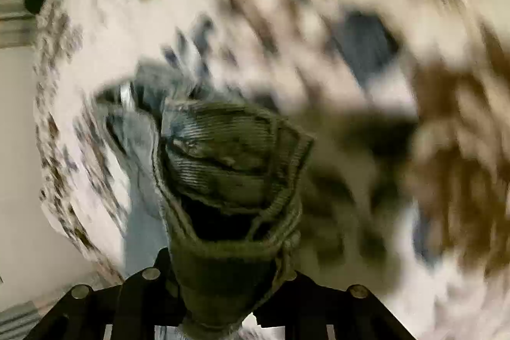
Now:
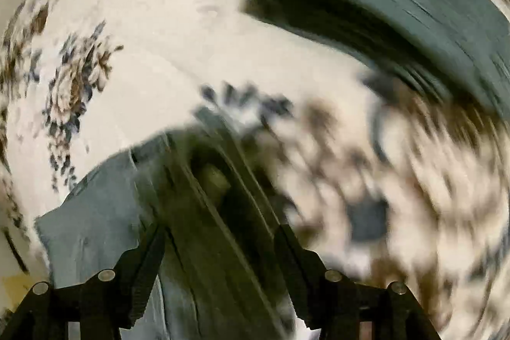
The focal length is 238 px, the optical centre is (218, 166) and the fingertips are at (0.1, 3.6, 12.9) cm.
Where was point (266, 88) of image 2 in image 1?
[186, 23]
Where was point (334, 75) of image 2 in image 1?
out of view
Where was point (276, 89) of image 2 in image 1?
[191, 16]
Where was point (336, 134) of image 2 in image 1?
out of view
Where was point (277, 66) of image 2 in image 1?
[183, 4]
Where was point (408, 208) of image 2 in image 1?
out of view
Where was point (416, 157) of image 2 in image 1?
out of view
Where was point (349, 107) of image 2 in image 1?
out of view
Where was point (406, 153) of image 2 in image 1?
out of view
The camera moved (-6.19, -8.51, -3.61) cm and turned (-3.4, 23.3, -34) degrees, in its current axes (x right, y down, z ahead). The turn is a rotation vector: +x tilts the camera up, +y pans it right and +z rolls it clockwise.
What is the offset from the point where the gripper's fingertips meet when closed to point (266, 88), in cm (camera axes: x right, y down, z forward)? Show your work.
In image 1: (186, 23)
Lens distortion: too large to triangulate
Depth ≈ 20.7 cm
Right of the camera ≈ 4.5 cm
Down from the camera ≈ -7.1 cm
From the fingertips = (right, down, depth) - fingertips = (4.5, -7.1, 20.7) - (0.1, 3.6, 12.9) = (4.4, -10.7, 7.8) cm
Between the fingers? no
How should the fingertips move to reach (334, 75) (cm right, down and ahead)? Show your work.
In image 1: out of view, so can't triangulate
Depth ≈ 18.7 cm
Right of the camera ≈ 10.6 cm
Down from the camera ≈ -8.3 cm
From the fingertips = (right, down, depth) - fingertips = (10.6, -8.3, 18.7) - (0.1, 3.6, 12.9) = (10.5, -11.9, 5.8) cm
Between the fingers? no
